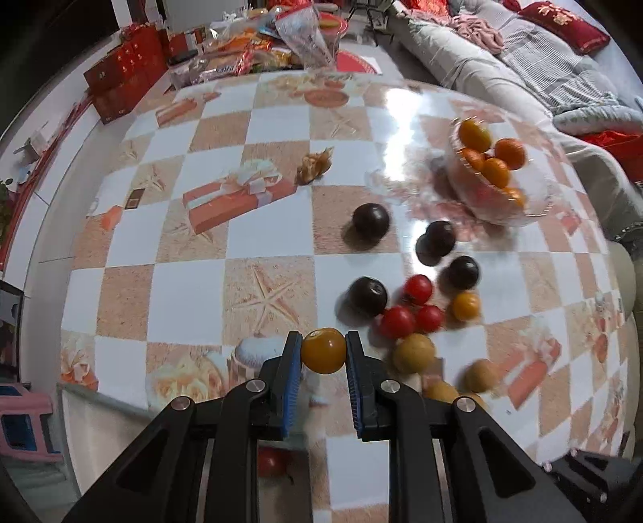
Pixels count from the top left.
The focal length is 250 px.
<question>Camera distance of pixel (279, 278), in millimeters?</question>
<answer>I'd estimate 173mm.</answer>
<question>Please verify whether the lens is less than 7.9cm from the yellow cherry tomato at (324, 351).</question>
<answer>No</answer>
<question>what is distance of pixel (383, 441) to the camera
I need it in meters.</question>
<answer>Maybe 0.137m.</answer>
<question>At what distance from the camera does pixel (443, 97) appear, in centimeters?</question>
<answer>The camera is 26.6cm from pixel (443, 97).</answer>
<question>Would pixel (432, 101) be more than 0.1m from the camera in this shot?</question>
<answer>Yes</answer>
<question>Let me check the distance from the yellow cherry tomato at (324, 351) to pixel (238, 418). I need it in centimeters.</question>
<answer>It comes to 5.4cm.</answer>
